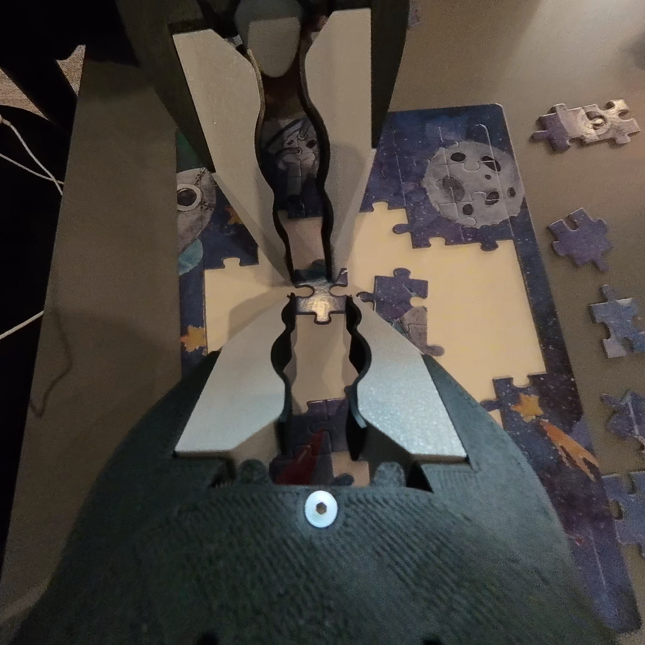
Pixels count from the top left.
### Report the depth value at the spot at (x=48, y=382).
146mm

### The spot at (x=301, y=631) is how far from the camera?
38mm

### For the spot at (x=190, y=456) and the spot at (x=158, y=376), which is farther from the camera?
the spot at (x=158, y=376)

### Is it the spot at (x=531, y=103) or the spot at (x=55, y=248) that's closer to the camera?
the spot at (x=55, y=248)

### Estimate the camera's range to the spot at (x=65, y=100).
319mm

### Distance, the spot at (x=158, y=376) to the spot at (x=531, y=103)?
295mm

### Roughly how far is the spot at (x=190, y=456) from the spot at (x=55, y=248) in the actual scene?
176mm

